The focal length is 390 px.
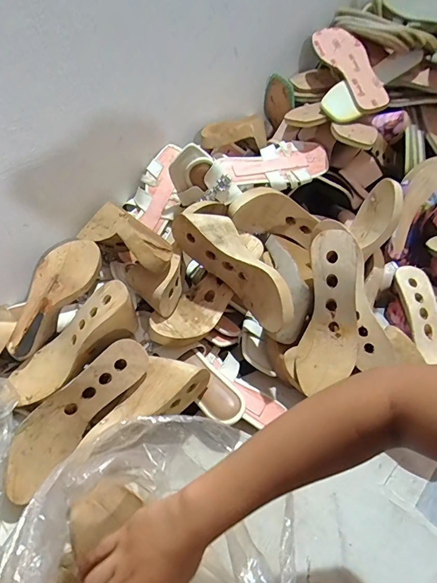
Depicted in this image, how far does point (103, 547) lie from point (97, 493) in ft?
0.156

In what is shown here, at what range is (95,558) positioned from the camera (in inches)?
14.08

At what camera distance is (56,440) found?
52.1cm

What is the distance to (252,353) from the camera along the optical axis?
62.7 centimetres

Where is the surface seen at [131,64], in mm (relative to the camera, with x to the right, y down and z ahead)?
(-135, -352, 611)

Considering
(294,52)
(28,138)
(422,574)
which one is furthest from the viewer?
(294,52)

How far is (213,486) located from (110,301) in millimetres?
305

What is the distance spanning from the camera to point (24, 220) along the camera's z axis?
24.26 inches

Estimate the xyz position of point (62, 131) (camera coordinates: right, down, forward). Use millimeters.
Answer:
(-230, -234, 578)

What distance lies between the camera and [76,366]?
0.560 meters

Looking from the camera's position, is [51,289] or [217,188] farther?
[217,188]

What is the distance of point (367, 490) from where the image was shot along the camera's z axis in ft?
1.672

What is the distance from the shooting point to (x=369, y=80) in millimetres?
722

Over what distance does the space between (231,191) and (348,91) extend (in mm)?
304

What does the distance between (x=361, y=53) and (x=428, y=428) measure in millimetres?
726

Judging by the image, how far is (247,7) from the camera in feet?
2.212

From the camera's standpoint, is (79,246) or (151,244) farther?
(79,246)

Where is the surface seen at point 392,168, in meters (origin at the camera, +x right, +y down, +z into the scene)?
(0.364, -0.256, 0.822)

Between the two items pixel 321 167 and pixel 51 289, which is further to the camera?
pixel 321 167

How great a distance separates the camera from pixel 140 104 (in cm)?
65.9

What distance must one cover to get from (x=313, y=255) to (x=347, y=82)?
0.421m

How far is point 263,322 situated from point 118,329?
21.3 cm

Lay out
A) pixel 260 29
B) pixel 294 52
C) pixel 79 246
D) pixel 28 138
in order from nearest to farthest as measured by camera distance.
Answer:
pixel 28 138, pixel 79 246, pixel 260 29, pixel 294 52
